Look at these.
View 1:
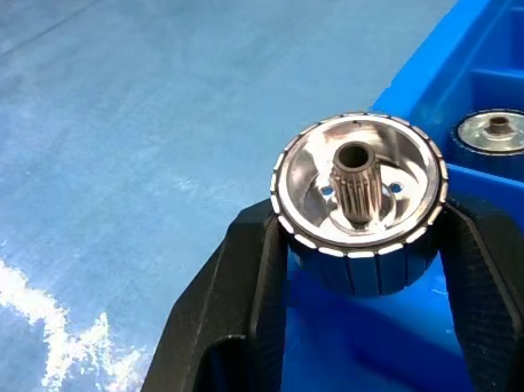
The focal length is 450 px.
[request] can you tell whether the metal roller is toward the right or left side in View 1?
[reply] Right.
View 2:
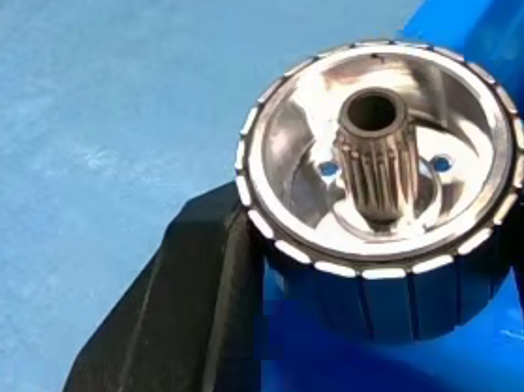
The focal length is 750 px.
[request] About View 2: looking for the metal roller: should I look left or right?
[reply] Right.
